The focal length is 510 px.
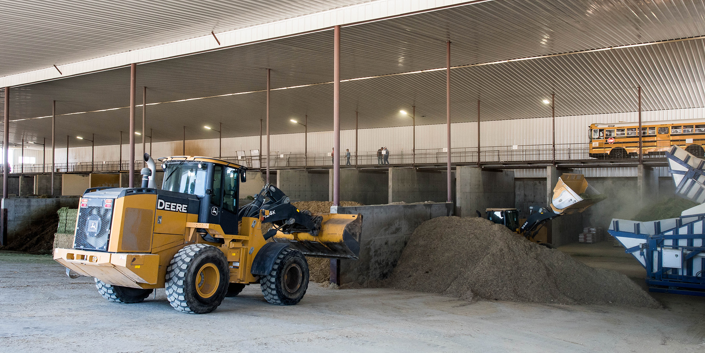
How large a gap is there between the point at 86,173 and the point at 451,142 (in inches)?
1178

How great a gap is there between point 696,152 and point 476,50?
1417cm

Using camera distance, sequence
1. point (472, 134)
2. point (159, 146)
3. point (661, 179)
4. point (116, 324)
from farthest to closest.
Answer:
point (159, 146) → point (472, 134) → point (661, 179) → point (116, 324)

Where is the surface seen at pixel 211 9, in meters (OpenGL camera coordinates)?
(-4.07, 4.81, -14.94)

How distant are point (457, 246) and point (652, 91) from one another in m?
16.8

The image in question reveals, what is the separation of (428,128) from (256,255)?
2852 centimetres

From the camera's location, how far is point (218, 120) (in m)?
35.9

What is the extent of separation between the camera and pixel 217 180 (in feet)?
28.8

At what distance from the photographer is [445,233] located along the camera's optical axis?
47.6 ft

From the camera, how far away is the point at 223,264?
8.34 meters

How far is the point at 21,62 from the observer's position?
810 inches

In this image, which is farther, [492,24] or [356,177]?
[356,177]

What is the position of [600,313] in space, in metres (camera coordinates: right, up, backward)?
(4.94, -2.74, -10.17)

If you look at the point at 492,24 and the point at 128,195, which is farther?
the point at 492,24

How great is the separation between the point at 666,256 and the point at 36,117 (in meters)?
36.8

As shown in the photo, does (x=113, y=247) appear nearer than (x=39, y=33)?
Yes

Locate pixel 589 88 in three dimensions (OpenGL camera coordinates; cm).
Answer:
(1155, 427, -2478)

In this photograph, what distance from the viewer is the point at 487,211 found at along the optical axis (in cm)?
1909

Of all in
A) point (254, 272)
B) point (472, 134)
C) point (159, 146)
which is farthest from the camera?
point (159, 146)

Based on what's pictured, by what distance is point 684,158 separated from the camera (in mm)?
15628

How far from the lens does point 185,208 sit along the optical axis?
8478mm

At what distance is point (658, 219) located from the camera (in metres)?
19.7

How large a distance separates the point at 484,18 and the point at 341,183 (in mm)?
16763
